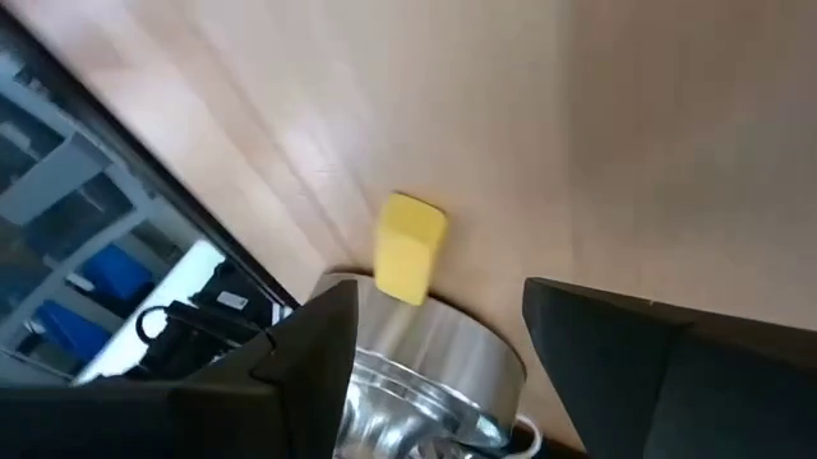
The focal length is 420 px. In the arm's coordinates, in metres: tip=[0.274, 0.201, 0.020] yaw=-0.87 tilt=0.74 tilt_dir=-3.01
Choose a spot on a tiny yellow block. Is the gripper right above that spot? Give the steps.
Tiny yellow block: at (412, 223)
Spot straight below the gripper: (486, 214)
Offset right in the picture: about -0.020 m
Offset up in the picture: about -0.005 m
Picture right, in the arm's axes = (cos(yaw), sin(yaw)) = (cos(-0.87), sin(-0.87)) = (0.645, -0.764)
Picture up, in the arm's axes = (-sin(yaw), cos(yaw)) = (0.764, 0.645)
Move = offset right * picture right + offset up * picture up = -0.020 * (0.645, -0.764) + (-0.005) * (0.764, 0.645) = (-0.017, 0.012) m
Target = tip + move = (0.274, 0.201) + (-0.017, 0.012) = (0.257, 0.213) m
Distance to move = sqrt((-0.017)^2 + 0.012^2) = 0.021 m
Lined up (within 0.02 m)? 0.021 >= 0.02, so no
